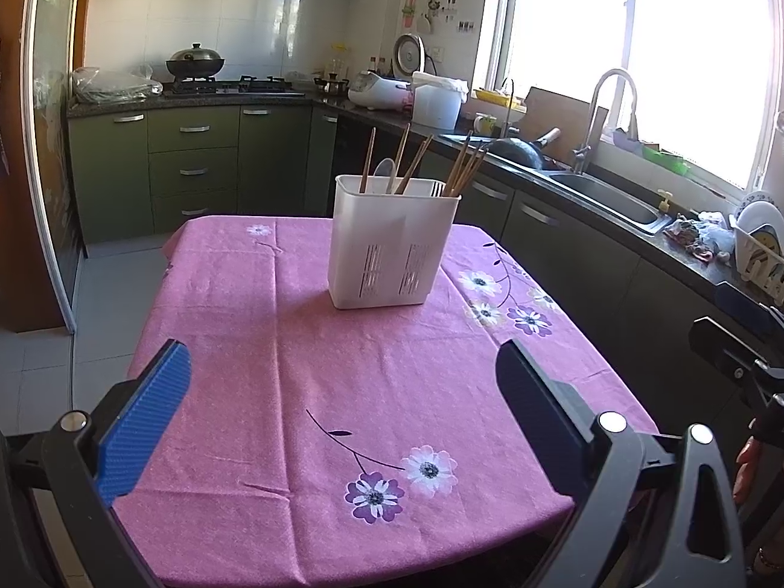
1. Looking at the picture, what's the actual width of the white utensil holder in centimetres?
Roughly 13.9 centimetres.
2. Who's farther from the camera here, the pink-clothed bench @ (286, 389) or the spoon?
The spoon, it's more distant.
